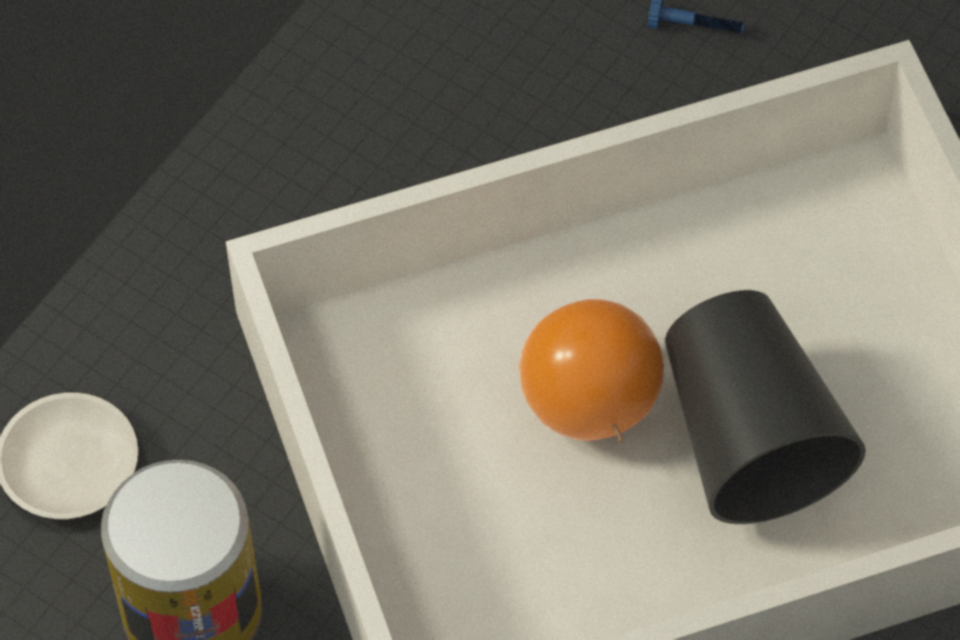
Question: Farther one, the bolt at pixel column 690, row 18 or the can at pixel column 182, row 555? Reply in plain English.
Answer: It would be the bolt.

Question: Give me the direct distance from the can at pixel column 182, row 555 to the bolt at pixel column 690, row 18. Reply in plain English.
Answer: I'd say 0.49 m.

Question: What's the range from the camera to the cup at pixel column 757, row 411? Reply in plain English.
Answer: The depth is 1.67 m.

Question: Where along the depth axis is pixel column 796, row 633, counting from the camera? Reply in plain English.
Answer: Pixel column 796, row 633 sits about 1.67 m away.

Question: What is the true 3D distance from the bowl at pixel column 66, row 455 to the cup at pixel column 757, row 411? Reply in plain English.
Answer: Looks like 0.38 m.

